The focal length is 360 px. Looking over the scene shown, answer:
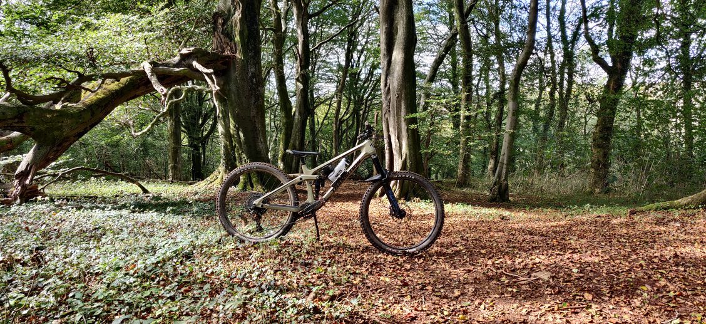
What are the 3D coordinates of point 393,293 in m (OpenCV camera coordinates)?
(0.32, 1.04, 2.81)

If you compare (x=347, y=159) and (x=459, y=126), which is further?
(x=459, y=126)

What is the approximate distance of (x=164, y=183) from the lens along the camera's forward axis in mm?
11750

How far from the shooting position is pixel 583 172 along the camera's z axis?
11.7m

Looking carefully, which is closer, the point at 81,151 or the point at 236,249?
the point at 236,249

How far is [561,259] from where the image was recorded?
3.41 m

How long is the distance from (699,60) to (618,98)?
2616 millimetres

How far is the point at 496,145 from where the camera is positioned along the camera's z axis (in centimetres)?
1323

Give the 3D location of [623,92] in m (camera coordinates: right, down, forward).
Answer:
(7.25, -1.86, 9.53)

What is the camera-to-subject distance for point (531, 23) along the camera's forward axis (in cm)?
791

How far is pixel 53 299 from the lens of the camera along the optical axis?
2414mm

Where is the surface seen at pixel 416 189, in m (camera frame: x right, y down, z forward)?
(0.68, 0.30, 3.83)

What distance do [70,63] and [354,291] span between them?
902cm

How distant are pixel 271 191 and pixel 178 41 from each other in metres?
8.27

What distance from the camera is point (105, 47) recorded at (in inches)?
319

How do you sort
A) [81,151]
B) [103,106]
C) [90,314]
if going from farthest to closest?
[81,151] > [103,106] > [90,314]

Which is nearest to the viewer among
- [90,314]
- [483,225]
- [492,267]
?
[90,314]

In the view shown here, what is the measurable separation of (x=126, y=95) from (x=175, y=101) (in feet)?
6.68

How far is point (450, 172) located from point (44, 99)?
22.8 metres

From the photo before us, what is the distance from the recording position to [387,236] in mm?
4137

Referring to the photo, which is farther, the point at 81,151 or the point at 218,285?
the point at 81,151

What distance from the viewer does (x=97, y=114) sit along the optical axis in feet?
22.5

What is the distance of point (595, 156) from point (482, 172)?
12027 mm
